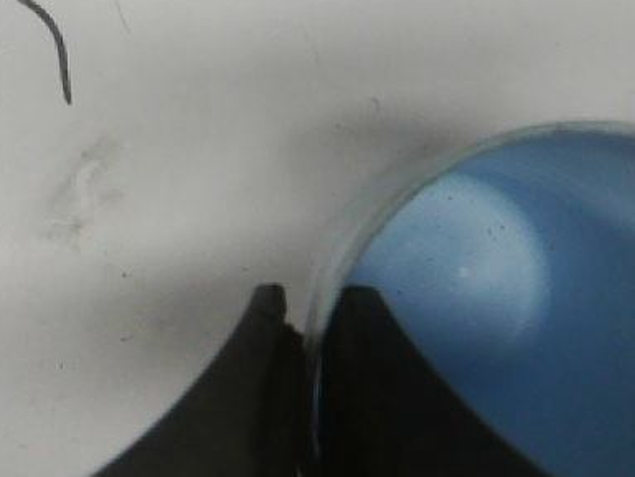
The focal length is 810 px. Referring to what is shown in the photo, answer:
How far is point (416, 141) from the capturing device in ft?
0.696

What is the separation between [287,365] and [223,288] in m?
0.114

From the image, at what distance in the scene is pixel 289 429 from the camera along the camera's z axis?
0.087 m

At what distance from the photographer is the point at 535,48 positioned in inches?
8.29

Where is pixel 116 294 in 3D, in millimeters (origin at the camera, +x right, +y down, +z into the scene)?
(-52, 14, 213)

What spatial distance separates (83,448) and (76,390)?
0.59 inches

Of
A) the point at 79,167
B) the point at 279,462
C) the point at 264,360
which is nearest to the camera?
the point at 279,462

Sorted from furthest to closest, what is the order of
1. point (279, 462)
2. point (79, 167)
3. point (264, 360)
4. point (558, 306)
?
point (79, 167) > point (558, 306) > point (264, 360) > point (279, 462)

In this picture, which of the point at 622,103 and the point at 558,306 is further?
the point at 622,103

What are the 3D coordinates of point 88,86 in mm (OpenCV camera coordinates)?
(-59, -39, 208)

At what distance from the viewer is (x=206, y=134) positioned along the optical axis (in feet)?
0.689

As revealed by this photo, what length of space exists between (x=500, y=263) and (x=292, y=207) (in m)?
0.056

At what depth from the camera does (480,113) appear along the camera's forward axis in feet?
0.696

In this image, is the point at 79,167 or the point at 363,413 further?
the point at 79,167

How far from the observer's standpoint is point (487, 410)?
18.9 cm

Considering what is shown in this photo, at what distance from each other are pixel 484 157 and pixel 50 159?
0.110 metres

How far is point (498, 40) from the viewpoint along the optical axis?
0.688ft

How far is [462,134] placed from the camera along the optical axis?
21.3cm

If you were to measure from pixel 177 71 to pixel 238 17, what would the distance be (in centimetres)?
2.1

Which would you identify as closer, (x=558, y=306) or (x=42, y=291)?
(x=558, y=306)

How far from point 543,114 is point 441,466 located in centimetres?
15.4

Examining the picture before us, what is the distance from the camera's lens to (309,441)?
109 mm

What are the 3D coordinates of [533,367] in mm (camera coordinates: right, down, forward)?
(49, 29, 187)
